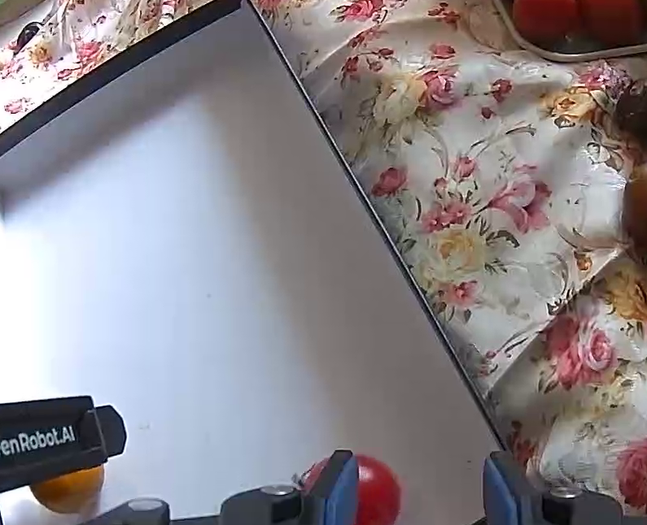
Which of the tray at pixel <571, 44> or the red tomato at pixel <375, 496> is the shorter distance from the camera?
the red tomato
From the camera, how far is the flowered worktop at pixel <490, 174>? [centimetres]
24.0 centimetres
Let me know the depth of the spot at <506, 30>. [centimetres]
28.1 centimetres
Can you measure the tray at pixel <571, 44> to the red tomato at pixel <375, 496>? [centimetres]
22.1 centimetres
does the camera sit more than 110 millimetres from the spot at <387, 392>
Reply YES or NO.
YES
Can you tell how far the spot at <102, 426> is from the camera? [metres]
0.145 metres
